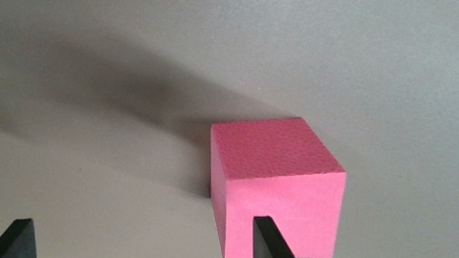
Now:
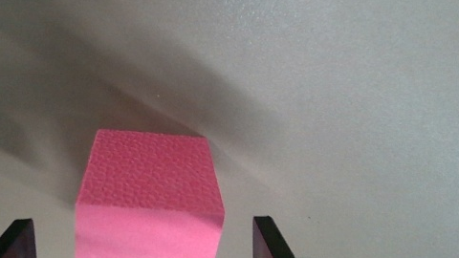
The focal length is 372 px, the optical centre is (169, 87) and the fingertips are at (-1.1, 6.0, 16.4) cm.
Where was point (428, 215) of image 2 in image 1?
out of view
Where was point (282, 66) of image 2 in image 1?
[361, 47]
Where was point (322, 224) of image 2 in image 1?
[412, 180]
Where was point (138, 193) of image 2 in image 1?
[270, 166]
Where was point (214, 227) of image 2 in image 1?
[338, 185]
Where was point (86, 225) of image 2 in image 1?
[235, 197]
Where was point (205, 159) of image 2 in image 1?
[309, 134]
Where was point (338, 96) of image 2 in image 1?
[414, 65]
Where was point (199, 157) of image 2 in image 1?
[304, 133]
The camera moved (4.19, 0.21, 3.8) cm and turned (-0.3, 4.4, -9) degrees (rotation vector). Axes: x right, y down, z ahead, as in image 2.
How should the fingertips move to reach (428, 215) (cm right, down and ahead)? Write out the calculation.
Match in image 1: out of view, so can't triangulate
Depth by eye ~ 23.4 cm
Right of the camera ~ 16.5 cm
Down from the camera ~ 8.2 cm
Offset = (right, down, depth) - fingertips = (16.5, 8.2, 23.4) - (-1.1, 6.0, 16.4) = (17.6, 2.2, 7.0) cm
Would the fingertips close on that exact spot? no
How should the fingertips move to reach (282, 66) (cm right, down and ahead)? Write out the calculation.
Match in image 1: (361, 47)
Lens distortion: small
Corrected for the turn = (361, 47) rotated by (0.3, -4.4, 9) degrees = (330, 74)
Disparity in x = 330 - 282 = 48 px
Pixels from centre = 330 - 169 = 161 px
Depth = (focal length * move right - pixels from centre * move ahead) / disparity = (372 * 4.19 - 161 * 3.8) / 48 = (1558.68 - 611.8) / 48 = 946.88 / 48 = 19.7 cm
Right of the camera = (x - centre x) * depth / focal length = (282 - 169) * 19.7 / 372 = 6.0 cm
Down from the camera = (y - centre y) * depth / focal length = (66 - 87) * 19.7 / 372 = -1.1 cm
Offset = (right, down, depth) - fingertips = (6.0, -1.1, 19.7) - (-1.1, 6.0, 16.4) = (7.1, -7.1, 3.3) cm
Would the fingertips close on that exact spot? no
